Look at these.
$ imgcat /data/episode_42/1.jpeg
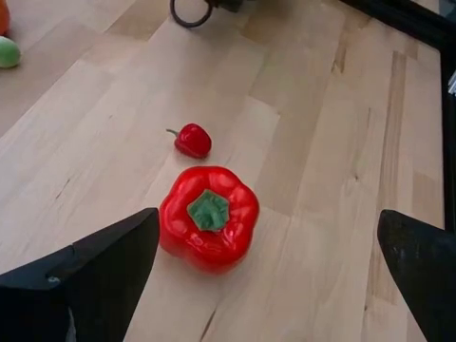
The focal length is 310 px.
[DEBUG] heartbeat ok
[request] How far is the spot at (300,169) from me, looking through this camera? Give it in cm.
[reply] 34.4 cm
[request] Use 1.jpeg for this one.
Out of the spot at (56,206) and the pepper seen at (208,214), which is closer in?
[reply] the pepper seen at (208,214)
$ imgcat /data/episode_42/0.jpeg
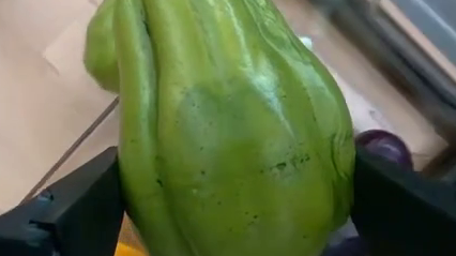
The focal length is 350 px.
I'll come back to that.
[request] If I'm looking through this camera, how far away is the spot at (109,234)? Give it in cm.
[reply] 8.7 cm
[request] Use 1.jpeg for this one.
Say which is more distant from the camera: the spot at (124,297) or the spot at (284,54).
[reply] the spot at (284,54)
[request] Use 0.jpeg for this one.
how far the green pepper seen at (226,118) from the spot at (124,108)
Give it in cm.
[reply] 3.0 cm
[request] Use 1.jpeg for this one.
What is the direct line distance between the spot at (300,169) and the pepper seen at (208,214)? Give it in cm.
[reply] 16.6 cm
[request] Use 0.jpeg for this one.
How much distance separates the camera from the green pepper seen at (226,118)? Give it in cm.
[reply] 8.8 cm
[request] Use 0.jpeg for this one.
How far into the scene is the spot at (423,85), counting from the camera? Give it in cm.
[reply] 22.6 cm
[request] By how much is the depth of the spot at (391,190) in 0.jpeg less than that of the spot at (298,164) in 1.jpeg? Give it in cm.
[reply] 26.1 cm
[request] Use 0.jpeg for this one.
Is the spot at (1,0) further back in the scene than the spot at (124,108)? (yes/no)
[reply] yes
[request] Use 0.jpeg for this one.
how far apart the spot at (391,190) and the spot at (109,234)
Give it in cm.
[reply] 6.9 cm
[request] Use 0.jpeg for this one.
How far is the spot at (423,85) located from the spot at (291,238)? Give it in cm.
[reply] 17.9 cm
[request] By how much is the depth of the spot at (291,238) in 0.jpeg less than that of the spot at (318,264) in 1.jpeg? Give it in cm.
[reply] 20.6 cm
